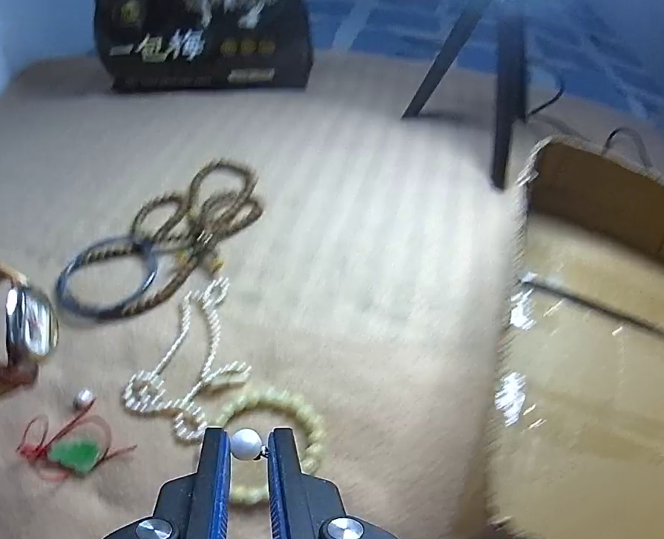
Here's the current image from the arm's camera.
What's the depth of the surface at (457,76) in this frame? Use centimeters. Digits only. 48.6
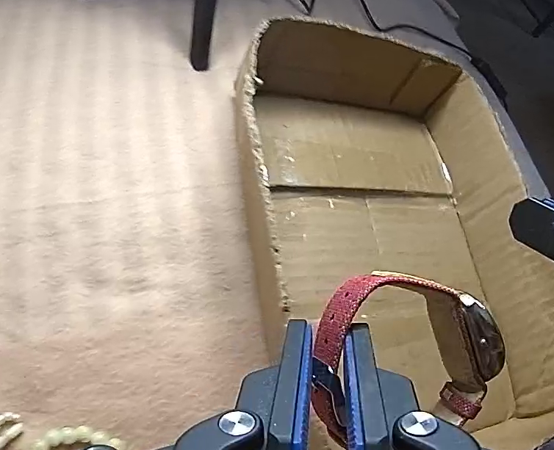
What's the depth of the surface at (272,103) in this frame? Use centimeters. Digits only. 29.5
